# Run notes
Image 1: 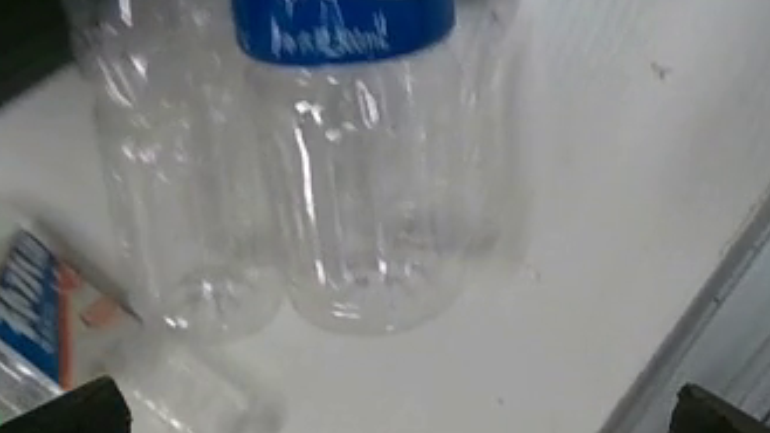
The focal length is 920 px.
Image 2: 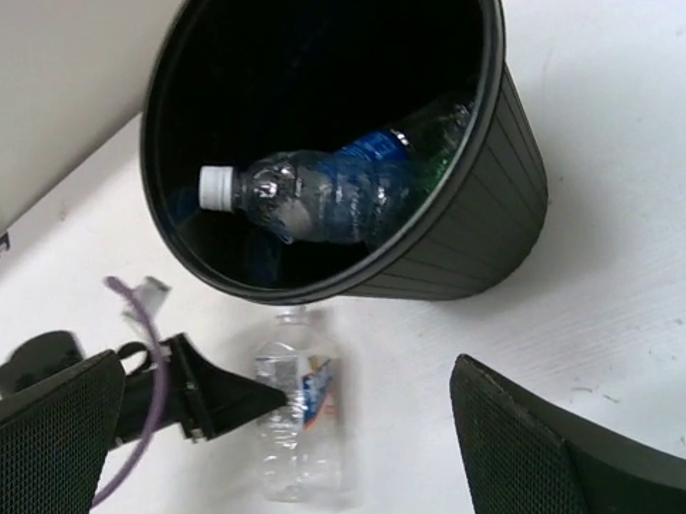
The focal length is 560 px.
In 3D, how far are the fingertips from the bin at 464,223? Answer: ~195 mm.
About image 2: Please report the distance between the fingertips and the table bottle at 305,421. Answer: ~401 mm.
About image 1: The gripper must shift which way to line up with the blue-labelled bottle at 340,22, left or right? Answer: Left.
